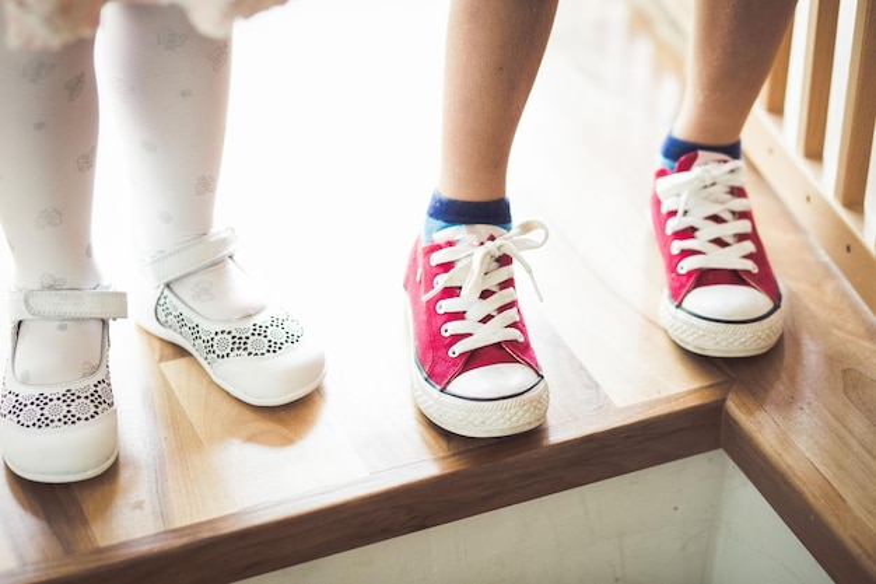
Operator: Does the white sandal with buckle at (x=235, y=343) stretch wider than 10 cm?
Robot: No
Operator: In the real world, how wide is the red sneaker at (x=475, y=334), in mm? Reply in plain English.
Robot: For the red sneaker at (x=475, y=334), the width is 65 mm.
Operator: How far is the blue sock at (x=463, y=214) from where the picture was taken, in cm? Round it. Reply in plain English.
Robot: From where the picture was taken, the blue sock at (x=463, y=214) is about 99 cm away.
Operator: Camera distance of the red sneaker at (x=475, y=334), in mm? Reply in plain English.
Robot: The distance between the lens and the red sneaker at (x=475, y=334) is 966 mm.
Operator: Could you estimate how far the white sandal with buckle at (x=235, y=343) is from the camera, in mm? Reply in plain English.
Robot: The distance from the camera to the white sandal with buckle at (x=235, y=343) is 987 mm.
